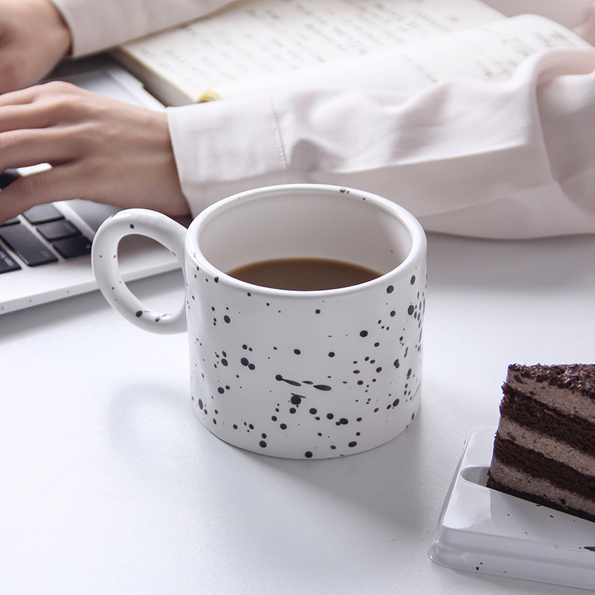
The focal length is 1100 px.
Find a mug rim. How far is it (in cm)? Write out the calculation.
Position in the image: (303, 187)
Edges: (185, 241), (426, 239)
Size in pixels = √((426 - 185)² + (241 - 239)²) = 241 px
True size ≈ 8.5 cm
Distance = focal length · true size / size in pixels = 1100 · 8.5 / 241 = 38.8 cm
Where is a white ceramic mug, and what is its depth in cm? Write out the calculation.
Position in the image: (291, 332)
Edges: (110, 218), (418, 390)
Size in pixels = √((418 - 110)² + (390 - 218)²) = 353 px
True size ≈ 12.4 cm
Distance = focal length · true size / size in pixels = 1100 · 12.4 / 353 = 38.6 cm
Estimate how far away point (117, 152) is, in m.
0.51
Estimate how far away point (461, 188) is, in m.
0.50
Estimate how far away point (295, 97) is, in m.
0.52
